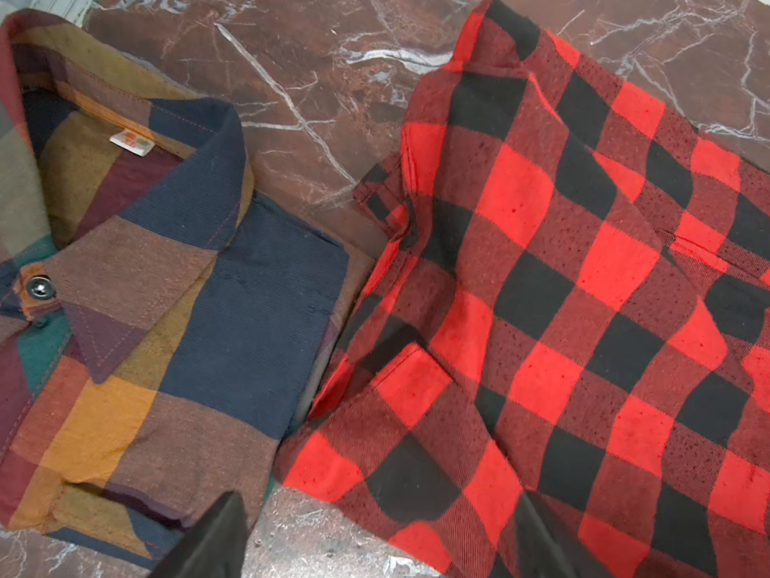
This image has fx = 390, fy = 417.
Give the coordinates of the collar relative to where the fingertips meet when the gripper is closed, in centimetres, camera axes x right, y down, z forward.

(-13.4, -6.3, 11.5)

